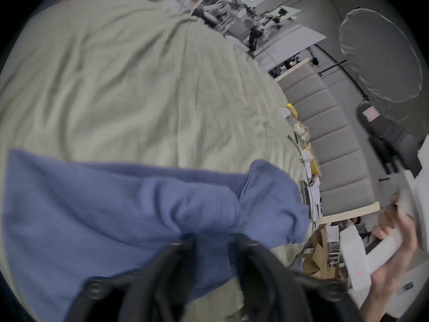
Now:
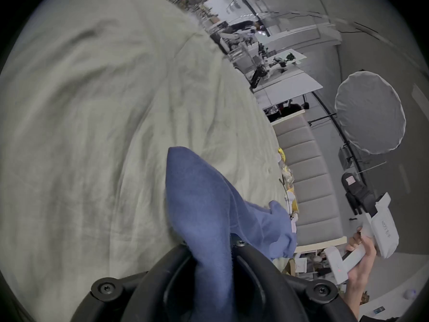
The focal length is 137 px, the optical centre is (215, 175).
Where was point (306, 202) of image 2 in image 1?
[328, 162]
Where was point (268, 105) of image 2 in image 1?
[273, 65]
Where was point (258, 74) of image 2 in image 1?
[253, 36]
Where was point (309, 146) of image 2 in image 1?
[322, 96]
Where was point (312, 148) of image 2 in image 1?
[326, 98]
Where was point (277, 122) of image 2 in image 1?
[282, 76]
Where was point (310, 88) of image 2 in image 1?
[313, 41]
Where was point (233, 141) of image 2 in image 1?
[170, 89]
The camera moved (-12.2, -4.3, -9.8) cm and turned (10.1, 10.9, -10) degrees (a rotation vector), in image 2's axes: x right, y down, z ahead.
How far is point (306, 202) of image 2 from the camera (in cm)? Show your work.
Match in image 1: (328, 162)
Lens distortion: too large to triangulate
Depth ≈ 85.0 cm
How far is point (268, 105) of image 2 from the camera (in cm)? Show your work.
Match in image 1: (273, 65)
Lens distortion: too large to triangulate
Depth ≈ 254.2 cm
